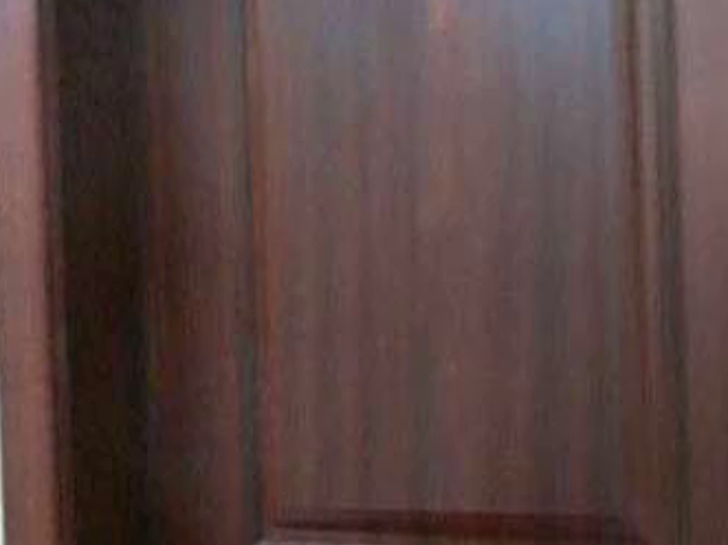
1. Looking at this photo, what's the depth of the spot at pixel column 3, row 260? (in cm) A rough figure will do. Number only.
78
2. So is the spot at pixel column 700, row 139 further from the camera than 27 centimeters, would you say? Return a boolean.
true
3. Find the difference in distance from the camera, the spot at pixel column 172, row 104 versus the spot at pixel column 520, row 25. (in cm) A rough figure will do. Number only.
22
